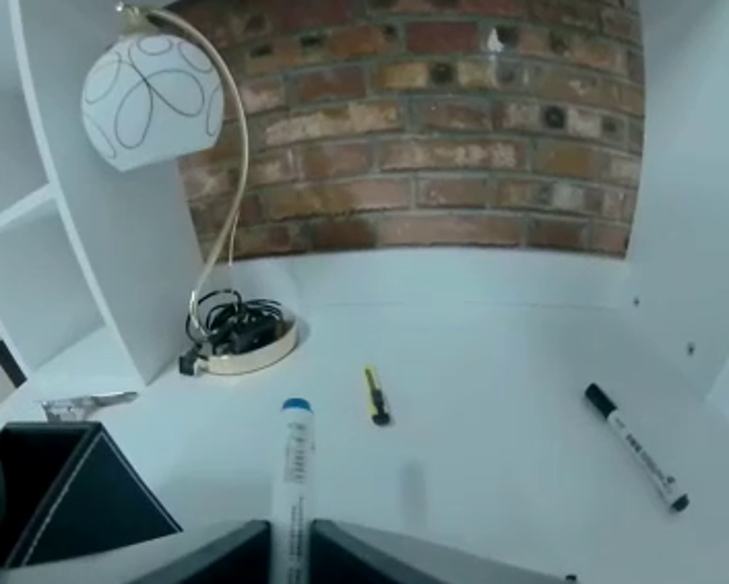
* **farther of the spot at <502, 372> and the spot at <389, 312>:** the spot at <389, 312>
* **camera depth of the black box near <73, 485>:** 7.6cm
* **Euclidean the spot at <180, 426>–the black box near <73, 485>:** 19.2cm
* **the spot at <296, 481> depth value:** 10.1cm
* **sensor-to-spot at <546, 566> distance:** 14.0cm
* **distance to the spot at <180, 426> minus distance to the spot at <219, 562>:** 19.6cm
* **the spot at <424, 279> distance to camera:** 48.3cm
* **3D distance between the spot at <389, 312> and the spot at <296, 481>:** 37.1cm
